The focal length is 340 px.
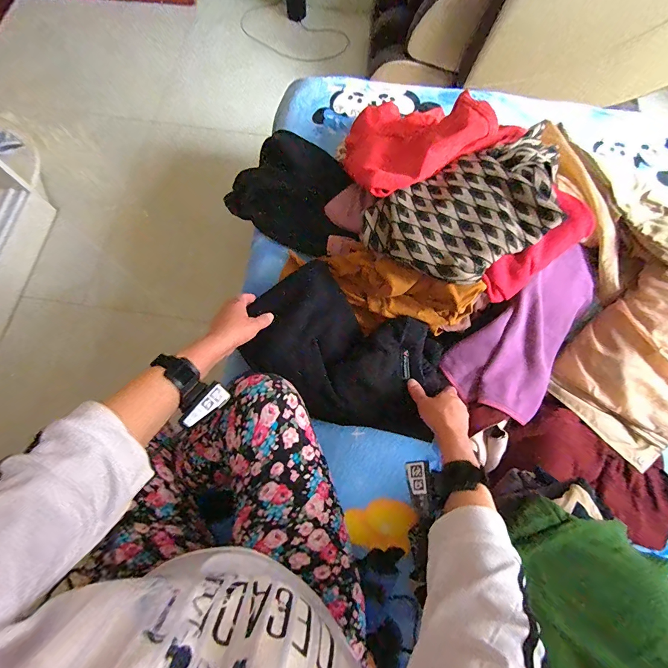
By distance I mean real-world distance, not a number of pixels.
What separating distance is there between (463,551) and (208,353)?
0.378 meters

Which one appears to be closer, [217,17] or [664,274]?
[664,274]

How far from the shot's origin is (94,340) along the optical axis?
4.187ft

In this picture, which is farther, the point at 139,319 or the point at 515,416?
the point at 139,319

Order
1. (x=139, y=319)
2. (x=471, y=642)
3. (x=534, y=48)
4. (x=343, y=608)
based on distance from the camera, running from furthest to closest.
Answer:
(x=139, y=319) → (x=534, y=48) → (x=343, y=608) → (x=471, y=642)

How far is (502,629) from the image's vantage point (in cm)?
28.9

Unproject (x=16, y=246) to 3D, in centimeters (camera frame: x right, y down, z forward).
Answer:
(-100.5, -27.8, 109.0)

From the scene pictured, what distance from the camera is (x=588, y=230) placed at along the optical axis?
53.8 cm

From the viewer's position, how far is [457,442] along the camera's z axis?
0.439m

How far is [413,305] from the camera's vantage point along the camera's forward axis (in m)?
0.598

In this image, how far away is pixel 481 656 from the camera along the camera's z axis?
0.266m

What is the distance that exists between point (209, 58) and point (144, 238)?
1.000 m

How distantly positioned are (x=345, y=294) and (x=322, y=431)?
0.823 ft

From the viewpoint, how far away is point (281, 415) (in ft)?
1.504

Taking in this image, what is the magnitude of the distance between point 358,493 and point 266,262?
46.2cm

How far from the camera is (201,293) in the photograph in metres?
1.503

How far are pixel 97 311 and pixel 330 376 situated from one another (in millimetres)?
1137

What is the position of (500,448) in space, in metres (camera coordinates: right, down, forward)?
(0.266, 0.182, 0.549)

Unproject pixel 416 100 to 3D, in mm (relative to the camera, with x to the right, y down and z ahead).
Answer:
(197, -556, 819)

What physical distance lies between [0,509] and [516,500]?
544 millimetres

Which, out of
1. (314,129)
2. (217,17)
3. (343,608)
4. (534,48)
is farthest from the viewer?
(217,17)

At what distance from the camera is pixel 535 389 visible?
58.3 cm

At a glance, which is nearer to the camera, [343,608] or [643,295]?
[343,608]
